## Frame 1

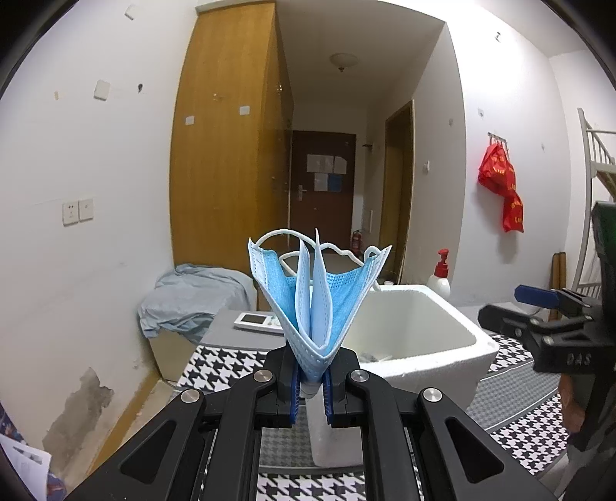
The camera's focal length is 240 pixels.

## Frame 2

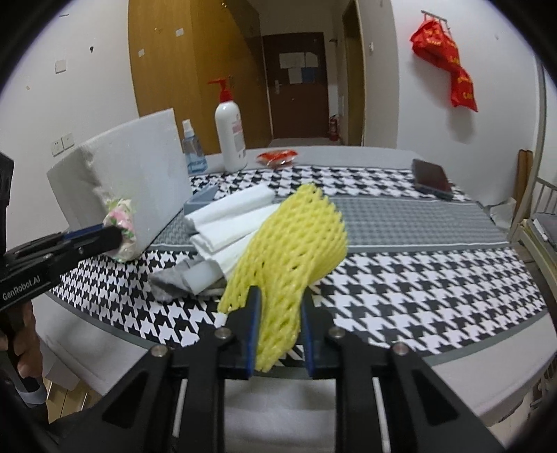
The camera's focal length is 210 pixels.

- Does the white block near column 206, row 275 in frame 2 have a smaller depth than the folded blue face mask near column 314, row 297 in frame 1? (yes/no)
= No
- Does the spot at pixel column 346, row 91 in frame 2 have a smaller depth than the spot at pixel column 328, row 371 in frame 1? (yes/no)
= No
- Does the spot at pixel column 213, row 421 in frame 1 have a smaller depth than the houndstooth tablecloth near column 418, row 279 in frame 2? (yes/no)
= Yes
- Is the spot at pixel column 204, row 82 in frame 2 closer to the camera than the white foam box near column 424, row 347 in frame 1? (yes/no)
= No
